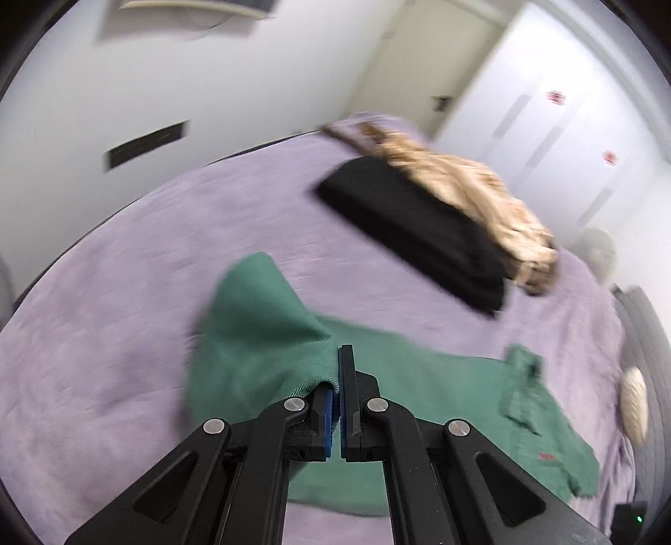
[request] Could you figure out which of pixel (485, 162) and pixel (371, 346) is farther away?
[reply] Pixel (485, 162)
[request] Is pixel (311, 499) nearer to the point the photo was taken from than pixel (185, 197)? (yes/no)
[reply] Yes
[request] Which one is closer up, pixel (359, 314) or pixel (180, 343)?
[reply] Pixel (180, 343)
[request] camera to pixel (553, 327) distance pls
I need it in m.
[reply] Roughly 0.596 meters
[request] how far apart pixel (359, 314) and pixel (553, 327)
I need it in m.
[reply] Roughly 0.731 meters
